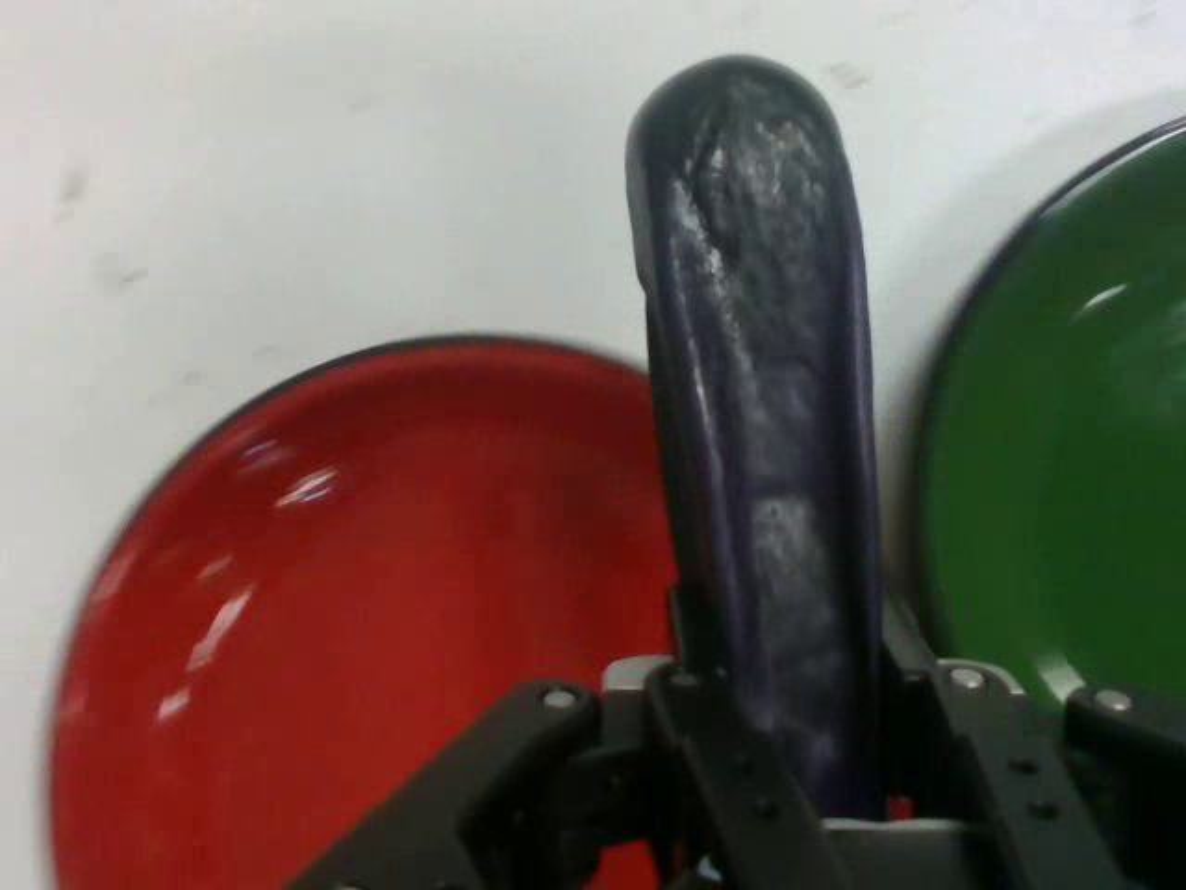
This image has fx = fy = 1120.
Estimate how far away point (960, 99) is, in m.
0.33
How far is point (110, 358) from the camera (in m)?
0.36
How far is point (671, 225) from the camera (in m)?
0.15
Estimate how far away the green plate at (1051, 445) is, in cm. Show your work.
Real size ≈ 13.0 cm
Edge pixels: (1050, 201), (1050, 699)
Size in the image = 699 - 201 = 498 px
Depth = focal length × real size / size in the image = 1120 × 13.0 / 498 = 29.2 cm
